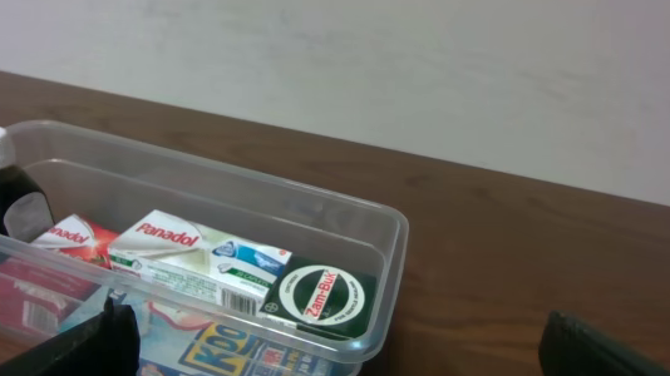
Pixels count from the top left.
distance to the spot at pixel (x=379, y=0) minus distance to the spot at pixel (x=446, y=296): 6.6 inches
the spot at pixel (x=144, y=21) z-depth: 23.9 inches
the spot at pixel (x=83, y=162) camera depth: 13.2 inches
